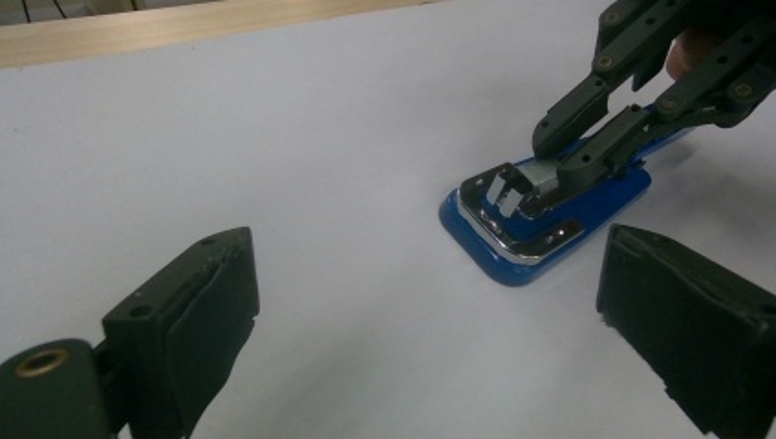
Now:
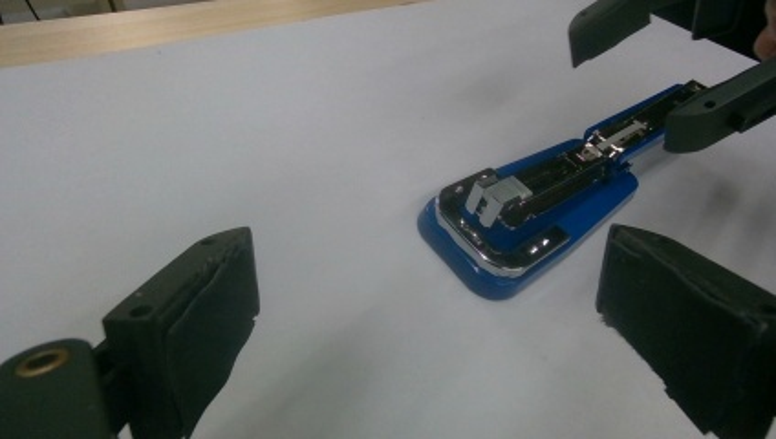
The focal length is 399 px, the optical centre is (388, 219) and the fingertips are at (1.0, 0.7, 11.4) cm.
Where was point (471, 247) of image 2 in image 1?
[491, 236]
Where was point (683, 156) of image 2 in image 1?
[697, 155]
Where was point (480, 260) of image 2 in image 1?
[499, 248]
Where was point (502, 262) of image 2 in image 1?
[520, 250]
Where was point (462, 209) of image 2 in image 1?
[482, 200]
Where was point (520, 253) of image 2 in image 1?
[538, 242]
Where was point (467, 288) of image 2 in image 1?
[486, 274]
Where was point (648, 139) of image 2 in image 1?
[662, 138]
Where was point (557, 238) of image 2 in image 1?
[572, 230]
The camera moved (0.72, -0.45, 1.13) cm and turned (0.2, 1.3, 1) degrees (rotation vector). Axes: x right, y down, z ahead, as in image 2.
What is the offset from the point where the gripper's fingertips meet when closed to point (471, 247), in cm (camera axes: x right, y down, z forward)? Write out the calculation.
In image 1: (491, 236)
Lens distortion: small
With the camera's turn undone = (491, 236) rotated by (-0.2, -1.3, -1) degrees = (482, 236)
Parallax in x = 482 - 471 = 11 px
Pixels from centre = 482 - 388 = 94 px
Depth = (focal length * move right - pixels from centre * move ahead) / parallax = (399 * 0.72 - 94 * 1.13) / 11 = (287.28 - 106.22) / 11 = 181.06 / 11 = 16.5 cm
Right of the camera = (x - centre x) * depth / focal length = (471 - 388) * 16.5 / 399 = 3.4 cm
Down from the camera = (y - centre y) * depth / focal length = (247 - 219) * 16.5 / 399 = 1.2 cm
Offset = (right, down, depth) - fingertips = (3.4, 1.2, 16.5) - (1.0, 0.7, 11.4) = (2.4, 0.5, 5.1) cm
Between the fingers? no
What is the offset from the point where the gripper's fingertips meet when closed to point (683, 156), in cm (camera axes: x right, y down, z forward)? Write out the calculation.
In image 1: (697, 155)
Lens distortion: small
With the camera's turn undone = (697, 155) rotated by (-0.2, -1.3, -1) degrees = (681, 152)
Parallax in y = 152 - 156 = -4 px, too small to triangulate
Depth by eye: about 27.4 cm
Right of the camera: about 20.5 cm
Down from the camera: about -4.4 cm
Offset = (right, down, depth) - fingertips = (20.5, -4.4, 27.4) - (1.0, 0.7, 11.4) = (19.5, -5.1, 16.0) cm
Between the fingers? no
